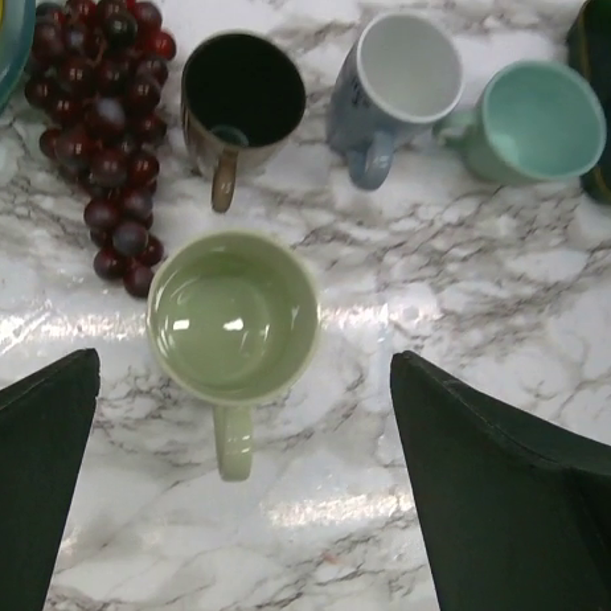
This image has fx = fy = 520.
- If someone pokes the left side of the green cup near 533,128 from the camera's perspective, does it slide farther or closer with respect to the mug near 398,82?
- Farther.
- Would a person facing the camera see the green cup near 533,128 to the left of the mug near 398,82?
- Yes.
